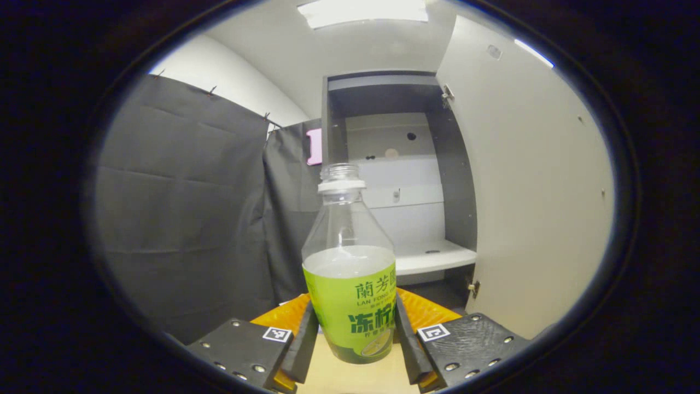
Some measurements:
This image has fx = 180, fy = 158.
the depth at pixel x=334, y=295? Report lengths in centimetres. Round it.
8 centimetres
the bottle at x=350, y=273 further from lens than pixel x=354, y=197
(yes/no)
no
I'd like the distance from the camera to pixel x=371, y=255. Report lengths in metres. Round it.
0.08 metres
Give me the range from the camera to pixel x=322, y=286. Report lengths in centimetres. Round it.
8 centimetres
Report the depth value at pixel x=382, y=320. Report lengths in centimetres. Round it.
8 centimetres
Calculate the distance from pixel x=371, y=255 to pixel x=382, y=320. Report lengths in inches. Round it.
2 inches
